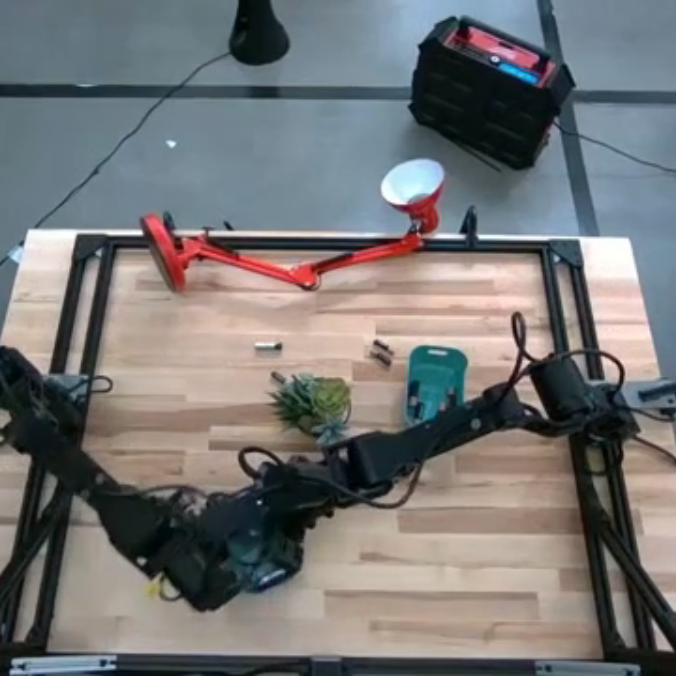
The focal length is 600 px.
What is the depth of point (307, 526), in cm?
85.0
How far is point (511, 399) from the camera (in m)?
0.69
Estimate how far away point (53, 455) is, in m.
0.66
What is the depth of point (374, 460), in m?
0.75
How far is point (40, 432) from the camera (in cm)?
64.7
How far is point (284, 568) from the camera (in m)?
0.80
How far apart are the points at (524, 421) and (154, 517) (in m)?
0.45
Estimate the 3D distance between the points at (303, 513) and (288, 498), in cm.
10.1
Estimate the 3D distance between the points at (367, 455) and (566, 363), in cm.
26.4
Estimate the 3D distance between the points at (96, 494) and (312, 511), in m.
0.29
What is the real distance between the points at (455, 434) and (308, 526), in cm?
27.2
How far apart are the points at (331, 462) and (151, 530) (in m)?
0.23
